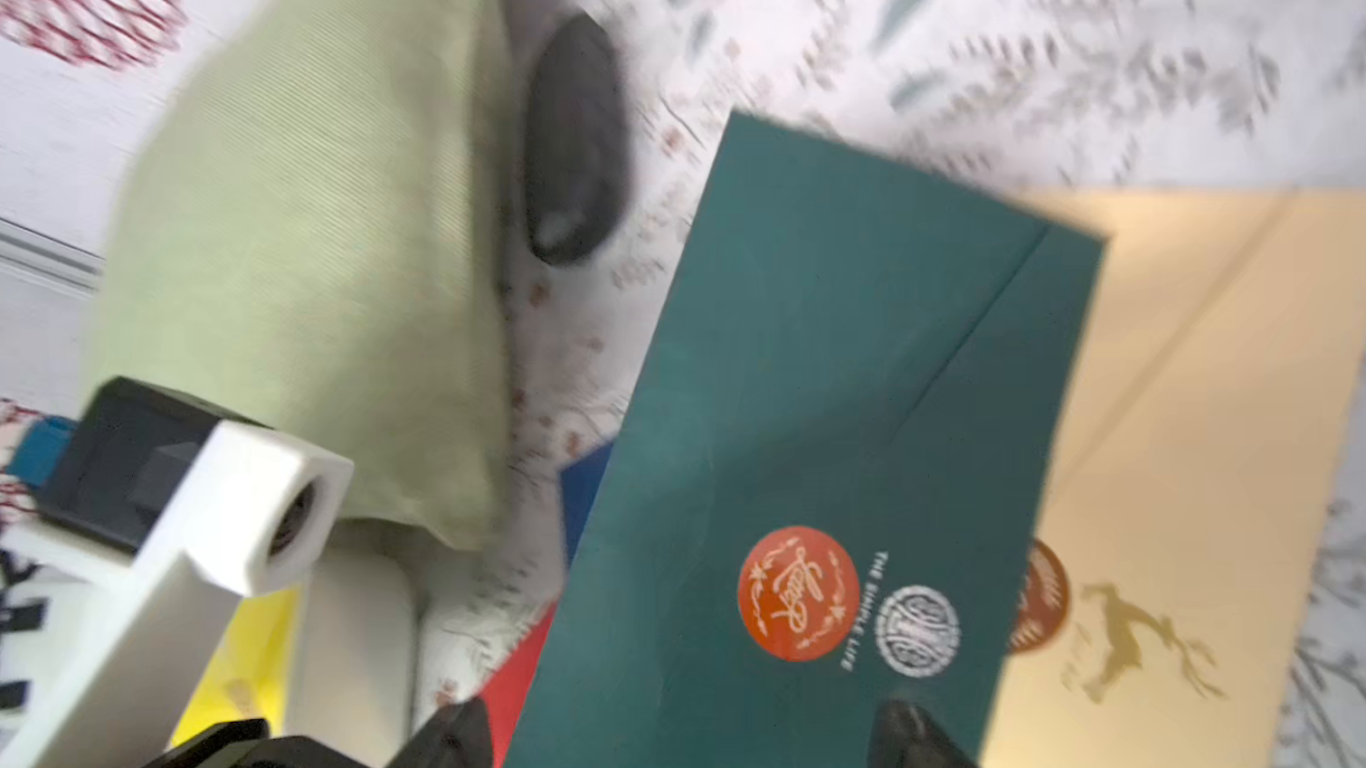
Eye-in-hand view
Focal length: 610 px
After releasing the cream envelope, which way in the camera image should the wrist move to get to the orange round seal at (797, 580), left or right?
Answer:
left
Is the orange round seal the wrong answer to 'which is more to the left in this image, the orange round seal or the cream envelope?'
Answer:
no
